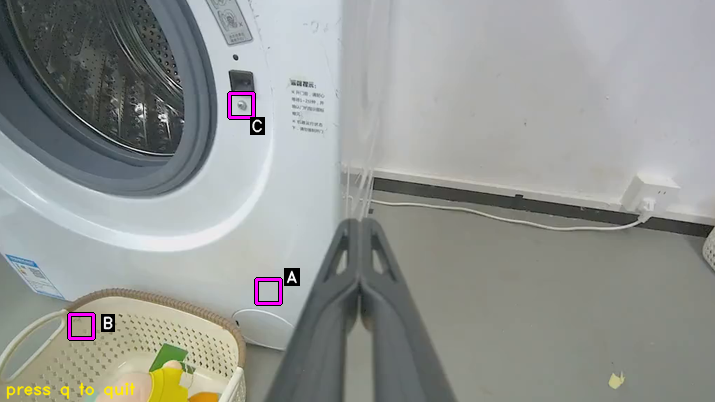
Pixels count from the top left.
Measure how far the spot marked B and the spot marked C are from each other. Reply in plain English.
Best guess: 45.6 cm.

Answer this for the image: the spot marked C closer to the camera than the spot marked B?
yes

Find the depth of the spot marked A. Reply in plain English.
47.5 cm, roughly.

